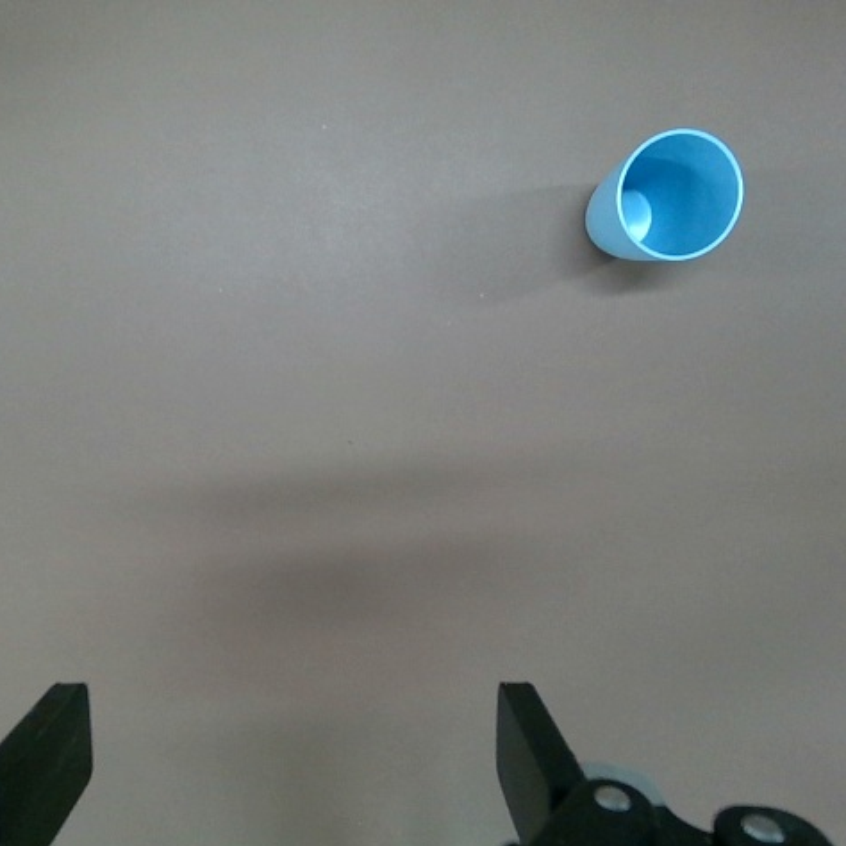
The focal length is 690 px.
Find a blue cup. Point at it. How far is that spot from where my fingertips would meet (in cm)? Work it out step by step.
Where the fingertips would meet: at (295, 697), depth ≈ 16.4 cm
Blue cup: at (668, 204), depth ≈ 51.5 cm
Ahead = object depth - fingertip depth = 51.5 - 16.4 = 35.1 cm
Right of the fingertips ≈ 25.7 cm
Down from the fingertips ≈ -23.6 cm
Total distance = sqrt(ahead^2 + right^2 + down^2) = sqrt(35.1^2 + 25.7^2 + (-23.6)^2) = 49.5 cm
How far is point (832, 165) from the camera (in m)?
0.523
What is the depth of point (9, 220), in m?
0.545
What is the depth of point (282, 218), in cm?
53.9
